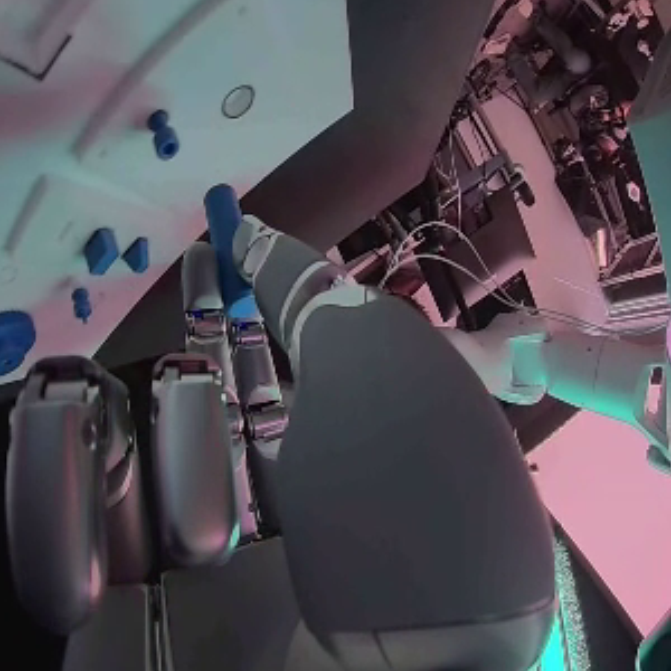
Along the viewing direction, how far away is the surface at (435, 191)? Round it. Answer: approx. 71 centimeters
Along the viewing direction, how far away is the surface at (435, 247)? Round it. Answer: approx. 77 centimeters
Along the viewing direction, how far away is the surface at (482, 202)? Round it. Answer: approx. 134 centimeters
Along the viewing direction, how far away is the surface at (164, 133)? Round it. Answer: approx. 13 centimeters
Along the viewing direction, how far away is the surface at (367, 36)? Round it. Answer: approx. 18 centimeters
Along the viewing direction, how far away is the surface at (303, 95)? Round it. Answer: approx. 20 centimeters
